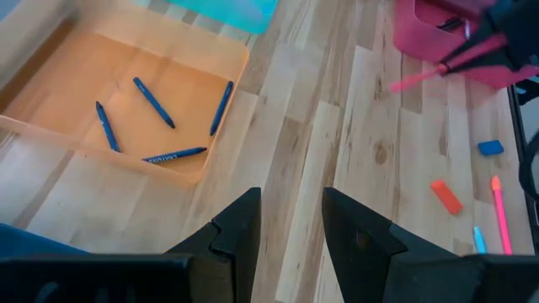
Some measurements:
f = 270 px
Prompt: Fingertips: closer than 60 cm to the eraser at (446, 196)? Return a boolean.
Response: True

